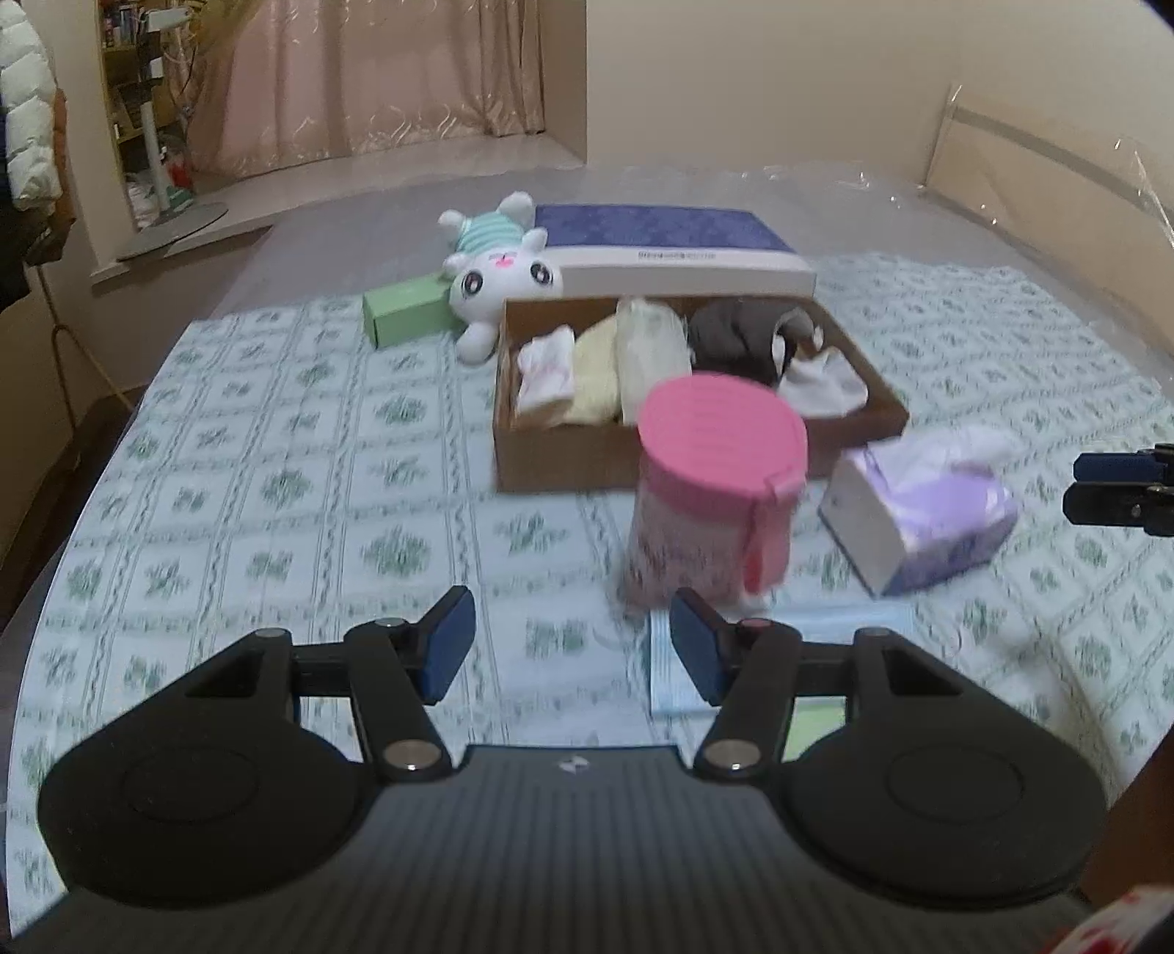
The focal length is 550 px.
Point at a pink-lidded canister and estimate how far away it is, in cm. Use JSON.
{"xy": [716, 500], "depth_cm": 25.5}
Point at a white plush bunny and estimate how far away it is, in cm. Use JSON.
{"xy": [500, 276], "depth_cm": 53.9}
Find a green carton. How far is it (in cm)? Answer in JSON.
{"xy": [404, 309], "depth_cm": 57.5}
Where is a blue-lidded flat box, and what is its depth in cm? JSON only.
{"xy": [661, 243], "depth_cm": 66.5}
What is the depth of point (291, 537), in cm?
38.2
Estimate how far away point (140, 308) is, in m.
1.169
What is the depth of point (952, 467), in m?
0.327
